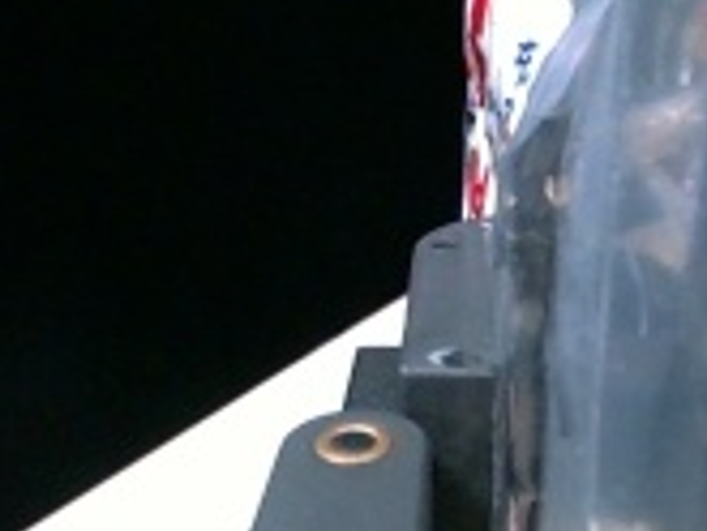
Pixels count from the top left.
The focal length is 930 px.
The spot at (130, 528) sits 367 mm from the camera.
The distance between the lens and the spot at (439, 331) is 89 mm.
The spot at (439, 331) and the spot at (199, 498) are 312 mm apart.
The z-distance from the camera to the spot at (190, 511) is 380 mm.
